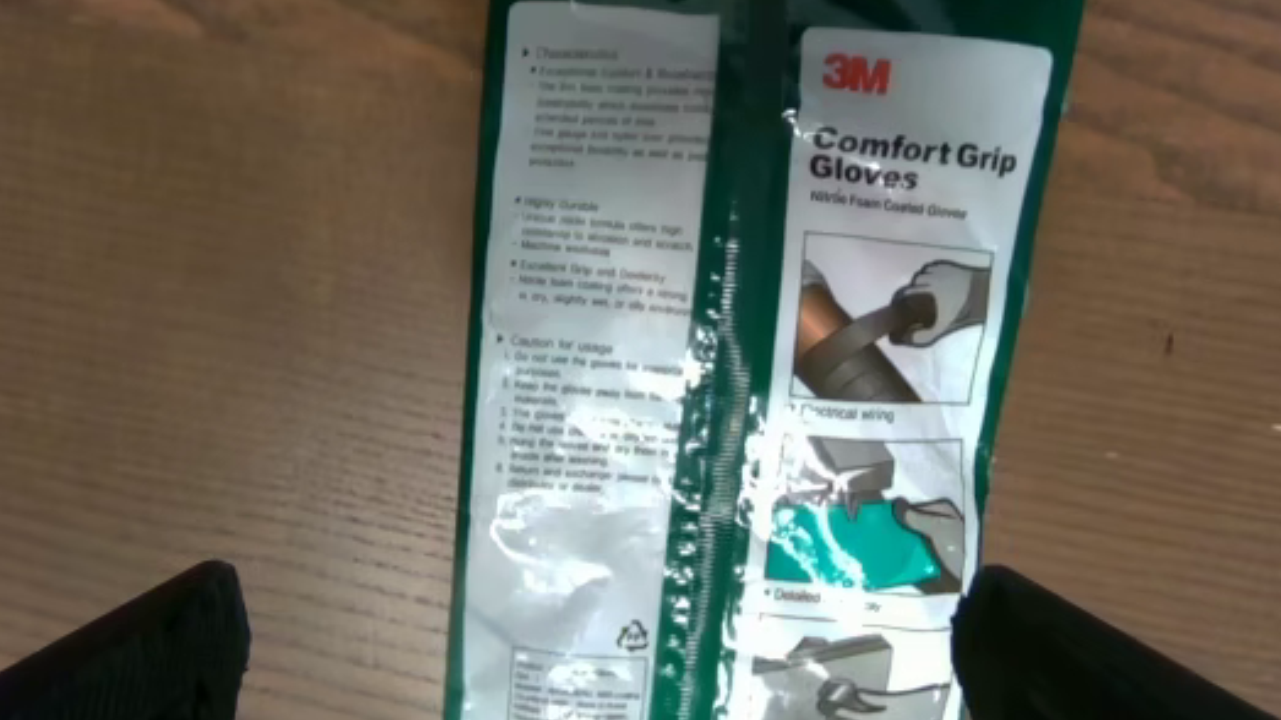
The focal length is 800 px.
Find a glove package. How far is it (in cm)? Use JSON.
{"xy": [780, 50], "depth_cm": 18.0}
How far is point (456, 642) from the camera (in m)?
0.21
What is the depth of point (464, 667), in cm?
20.5
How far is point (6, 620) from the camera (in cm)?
21.4
